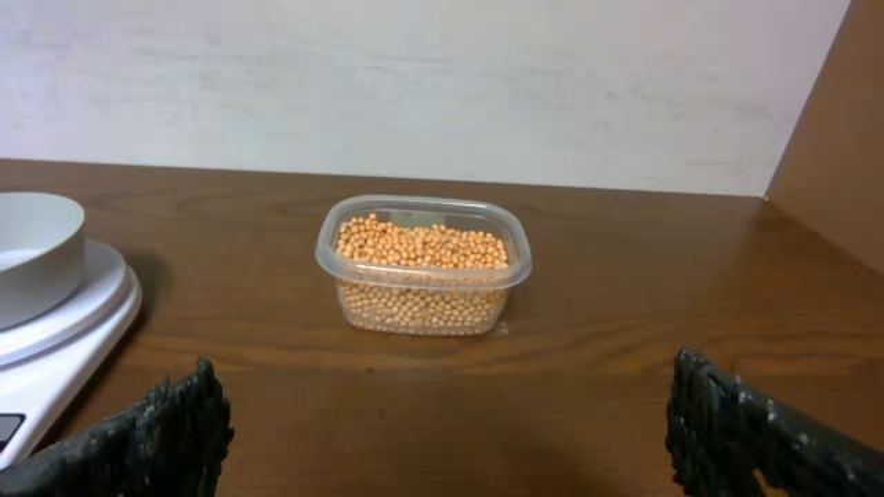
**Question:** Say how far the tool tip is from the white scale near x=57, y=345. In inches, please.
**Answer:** 11.9 inches

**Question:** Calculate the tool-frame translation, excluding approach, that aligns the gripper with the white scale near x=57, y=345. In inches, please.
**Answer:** 9.4 inches left, then 4.0 inches down

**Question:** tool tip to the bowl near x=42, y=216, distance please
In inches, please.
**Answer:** 14.5 inches

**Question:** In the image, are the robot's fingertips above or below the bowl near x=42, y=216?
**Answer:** below

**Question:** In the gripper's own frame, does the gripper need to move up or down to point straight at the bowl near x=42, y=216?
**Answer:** down

